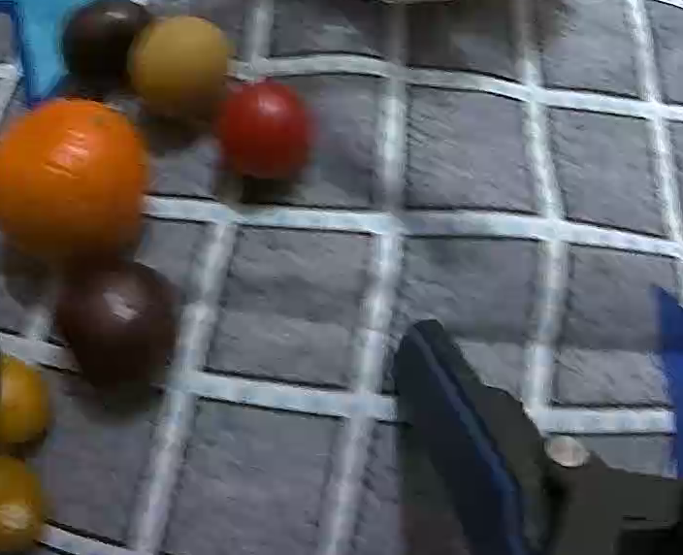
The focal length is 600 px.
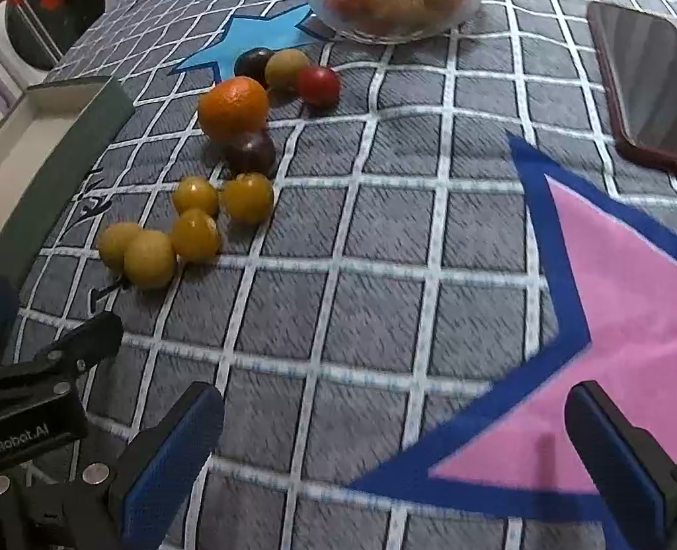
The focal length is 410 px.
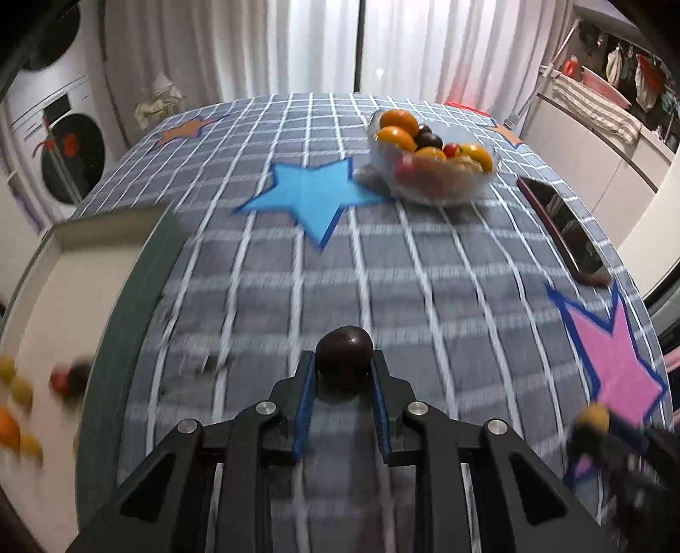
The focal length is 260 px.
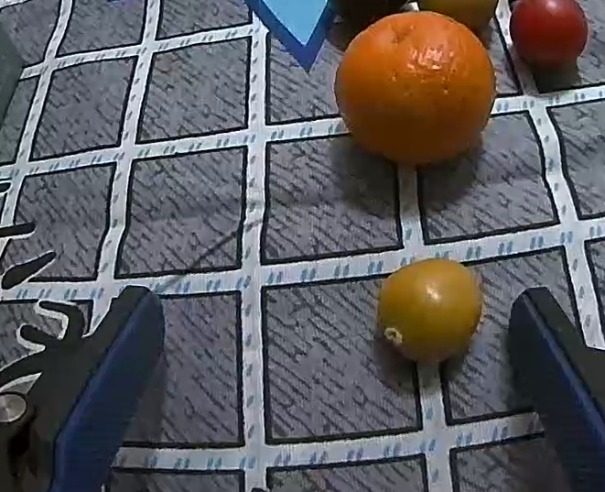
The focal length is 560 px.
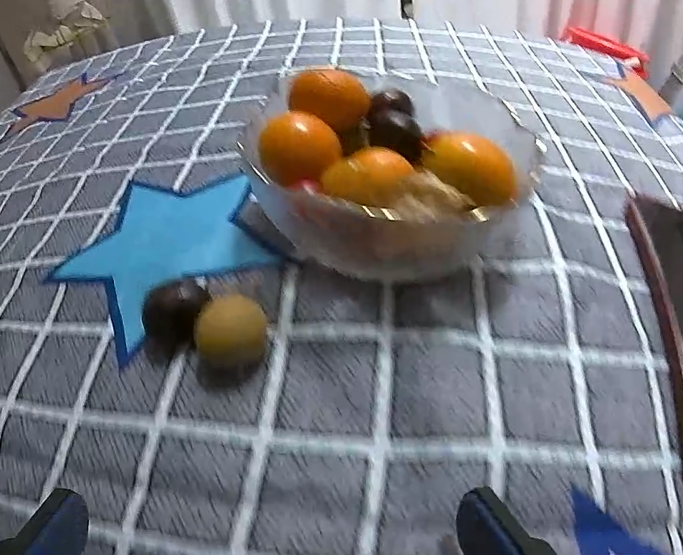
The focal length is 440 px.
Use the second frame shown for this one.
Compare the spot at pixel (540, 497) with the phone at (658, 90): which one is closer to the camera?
the spot at pixel (540, 497)
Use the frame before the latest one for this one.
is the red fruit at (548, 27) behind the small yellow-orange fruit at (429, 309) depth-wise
yes
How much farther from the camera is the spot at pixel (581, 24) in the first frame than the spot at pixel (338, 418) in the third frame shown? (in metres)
0.046m
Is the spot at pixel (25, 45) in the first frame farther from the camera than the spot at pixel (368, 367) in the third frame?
yes
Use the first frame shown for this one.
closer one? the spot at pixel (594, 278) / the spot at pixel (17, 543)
the spot at pixel (17, 543)
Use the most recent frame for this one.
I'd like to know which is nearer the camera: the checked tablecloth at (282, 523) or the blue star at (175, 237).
the checked tablecloth
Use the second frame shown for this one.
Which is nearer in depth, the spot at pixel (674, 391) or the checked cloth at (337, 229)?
the spot at pixel (674, 391)
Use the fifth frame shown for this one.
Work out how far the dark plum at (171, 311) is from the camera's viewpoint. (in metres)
about 0.154m
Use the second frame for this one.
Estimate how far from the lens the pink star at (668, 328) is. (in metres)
about 0.118m
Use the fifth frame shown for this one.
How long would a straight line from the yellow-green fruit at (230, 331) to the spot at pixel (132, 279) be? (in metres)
about 0.077m
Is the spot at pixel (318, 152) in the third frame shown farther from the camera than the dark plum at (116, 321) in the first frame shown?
yes
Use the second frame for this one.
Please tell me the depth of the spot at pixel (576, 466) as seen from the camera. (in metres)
about 0.110m
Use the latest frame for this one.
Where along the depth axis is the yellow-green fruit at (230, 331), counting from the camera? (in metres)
about 0.145m
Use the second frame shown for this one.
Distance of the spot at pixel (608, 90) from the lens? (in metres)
about 0.171m
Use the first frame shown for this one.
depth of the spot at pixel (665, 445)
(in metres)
about 0.122m
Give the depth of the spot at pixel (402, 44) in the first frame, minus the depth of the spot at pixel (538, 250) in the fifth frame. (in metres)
-0.036m
